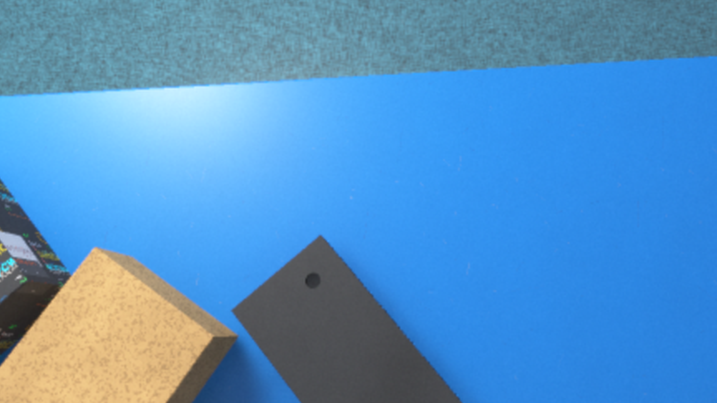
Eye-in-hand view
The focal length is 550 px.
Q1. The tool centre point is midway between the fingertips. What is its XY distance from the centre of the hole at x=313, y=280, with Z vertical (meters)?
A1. 0.08

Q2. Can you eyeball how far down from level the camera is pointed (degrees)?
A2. 76

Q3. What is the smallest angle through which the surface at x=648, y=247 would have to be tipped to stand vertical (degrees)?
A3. 90

